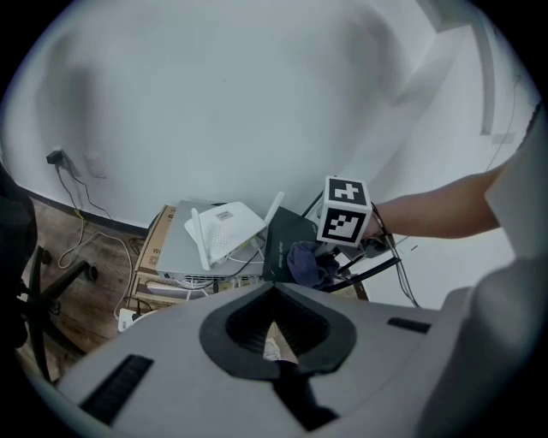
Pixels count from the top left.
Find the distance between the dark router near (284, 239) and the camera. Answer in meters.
about 0.323 m
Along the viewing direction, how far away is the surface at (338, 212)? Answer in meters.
about 0.156 m
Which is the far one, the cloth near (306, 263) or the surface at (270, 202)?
the surface at (270, 202)
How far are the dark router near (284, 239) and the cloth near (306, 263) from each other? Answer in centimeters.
about 9.5 cm
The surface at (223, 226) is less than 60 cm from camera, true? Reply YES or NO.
YES
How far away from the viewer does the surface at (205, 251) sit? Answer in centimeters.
about 20.2 cm
